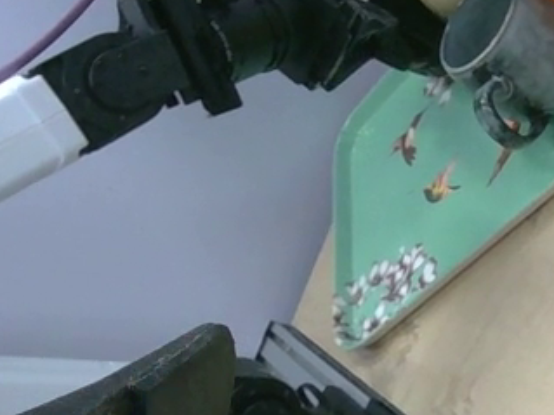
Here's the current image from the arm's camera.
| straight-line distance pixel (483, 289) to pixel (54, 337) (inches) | 18.0 |
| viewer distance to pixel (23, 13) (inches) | 30.2 |
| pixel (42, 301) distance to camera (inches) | 31.6 |
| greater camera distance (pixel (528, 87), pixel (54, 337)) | pixel (54, 337) |
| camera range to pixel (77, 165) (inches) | 31.3 |
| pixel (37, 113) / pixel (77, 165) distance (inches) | 12.4 |
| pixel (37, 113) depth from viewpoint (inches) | 19.0 |
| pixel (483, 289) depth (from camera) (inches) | 21.6 |
